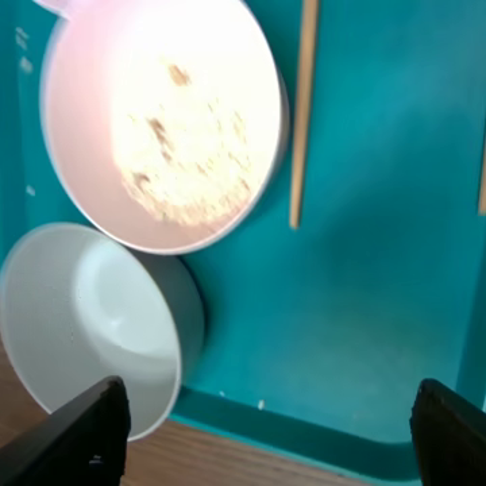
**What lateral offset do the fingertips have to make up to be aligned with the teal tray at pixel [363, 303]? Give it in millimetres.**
Right by 47 millimetres.

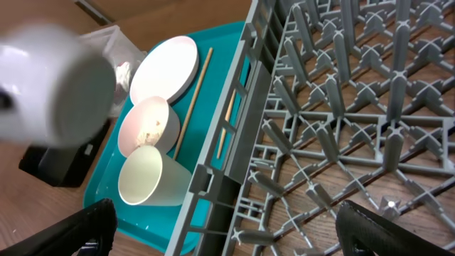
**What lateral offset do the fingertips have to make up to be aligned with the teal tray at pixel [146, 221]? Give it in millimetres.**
Left by 127 millimetres.

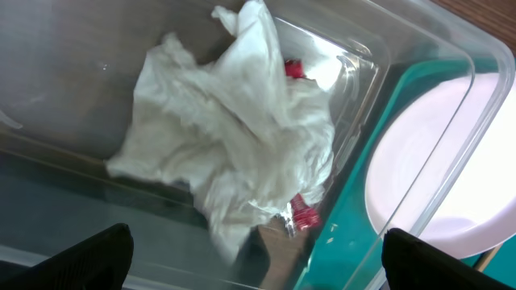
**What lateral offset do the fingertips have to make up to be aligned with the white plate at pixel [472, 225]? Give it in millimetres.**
Right by 220 millimetres.

